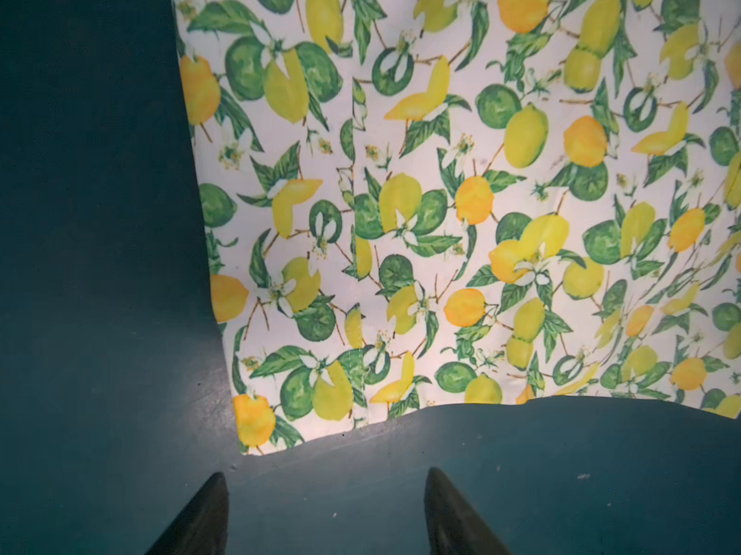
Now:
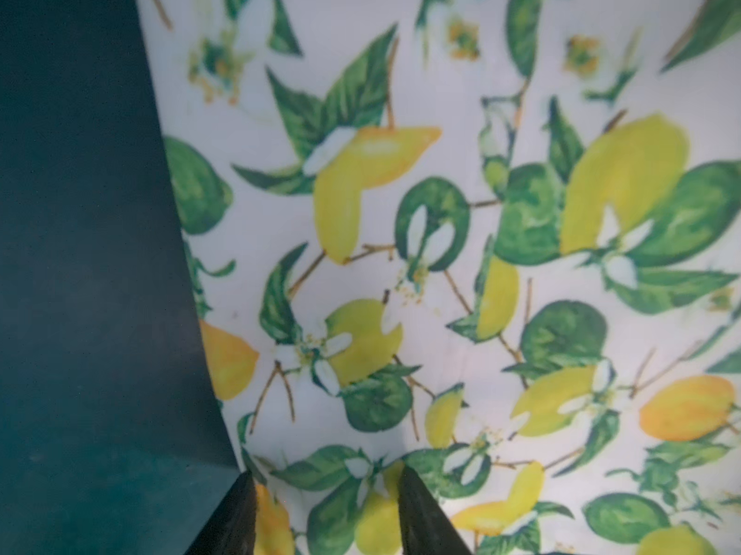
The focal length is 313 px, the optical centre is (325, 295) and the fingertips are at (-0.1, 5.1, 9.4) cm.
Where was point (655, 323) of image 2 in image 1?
[432, 261]
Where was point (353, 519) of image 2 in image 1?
[308, 392]
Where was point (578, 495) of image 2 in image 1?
[431, 368]
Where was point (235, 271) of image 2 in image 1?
[237, 243]
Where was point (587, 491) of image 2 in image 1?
[435, 364]
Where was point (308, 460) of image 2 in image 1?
[277, 352]
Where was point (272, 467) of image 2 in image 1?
[256, 363]
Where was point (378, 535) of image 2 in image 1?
[329, 408]
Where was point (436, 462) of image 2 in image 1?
[358, 359]
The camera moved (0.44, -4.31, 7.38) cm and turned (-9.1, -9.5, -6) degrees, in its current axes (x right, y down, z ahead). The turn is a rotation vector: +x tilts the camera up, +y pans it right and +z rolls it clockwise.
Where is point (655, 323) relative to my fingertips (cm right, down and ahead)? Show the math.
In image 1: (432, 261)
Lens distortion: small
Corrected for the turn = (432, 261) rotated by (9.1, 9.5, 6) degrees = (504, 220)
Disparity in x = 504 - 655 = -151 px
Pixels from centre = 504 - 325 = 179 px
Depth = (focal length * move right - pixels from centre * move ahead) / disparity = (313 * 0.44 - 179 * 7.38) / (-151) = (137.72 - 1321.02) / (-151) = -1183.3 / (-151) = 7.8 cm
Right of the camera = (x - centre x) * depth / focal length = (655 - 325) * 7.8 / 313 = 8.2 cm
Down from the camera = (y - centre y) * depth / focal length = (323 - 295) * 7.8 / 313 = 0.7 cm
From the fingertips = (right, down, depth) - fingertips = (8.2, 0.7, 7.8) - (-0.1, 5.1, 9.4) = (8.3, -4.4, -1.6) cm
Between the fingers? no
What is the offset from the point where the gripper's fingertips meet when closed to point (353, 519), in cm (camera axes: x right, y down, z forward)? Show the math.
In image 1: (308, 392)
Lens distortion: small
Corrected for the turn = (308, 392) rotated by (9.1, 9.5, 6) degrees = (353, 340)
Disparity in y = 340 - 519 = -179 px
Pixels from centre = 340 - 295 = 45 px
Depth = (focal length * move down - pixels from centre * move ahead) / disparity = (313 * (-4.31) - 45 * 7.38) / (-179) = (-1349.03 - 332.1) / (-179) = -1681.13 / (-179) = 9.4 cm
Right of the camera: about 0.8 cm
Down from the camera: about 6.3 cm
From the fingertips = (right, down, depth) - fingertips = (0.8, 6.3, 9.4) - (-0.1, 5.1, 9.4) = (0.9, 1.2, 0.0) cm
Between the fingers? maybe
